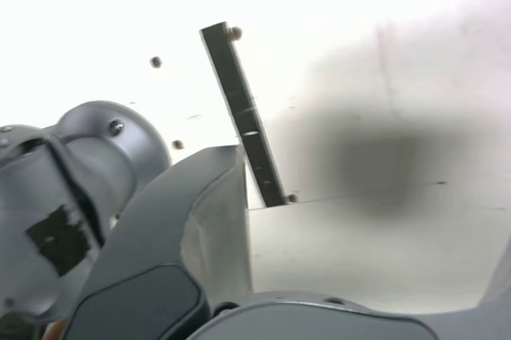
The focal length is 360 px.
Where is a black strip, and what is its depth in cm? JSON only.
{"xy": [220, 50], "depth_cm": 25.0}
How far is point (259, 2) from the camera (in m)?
0.229
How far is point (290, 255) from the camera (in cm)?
33.1
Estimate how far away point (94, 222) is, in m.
0.243
